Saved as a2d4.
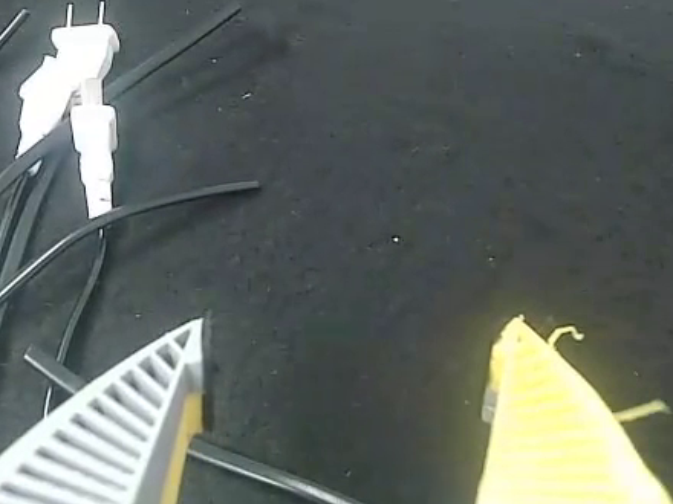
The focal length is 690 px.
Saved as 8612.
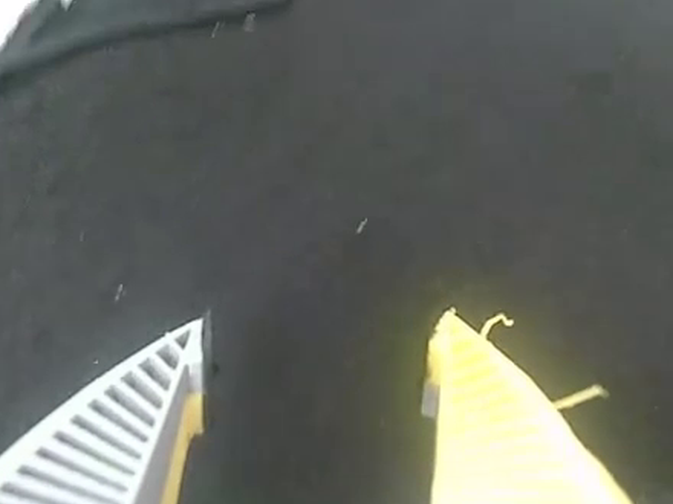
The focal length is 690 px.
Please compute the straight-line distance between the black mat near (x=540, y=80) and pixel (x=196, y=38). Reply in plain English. It's about 14.1 centimeters.
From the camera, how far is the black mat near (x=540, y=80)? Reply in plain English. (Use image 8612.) I'd say 28.8 centimeters.
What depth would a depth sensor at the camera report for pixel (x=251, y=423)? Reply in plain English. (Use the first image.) Approximately 19.2 centimeters.
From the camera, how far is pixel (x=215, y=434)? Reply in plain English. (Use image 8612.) Looks like 18.5 centimeters.
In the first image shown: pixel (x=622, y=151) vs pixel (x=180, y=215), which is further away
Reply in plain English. Pixel (x=622, y=151) is the farther one.
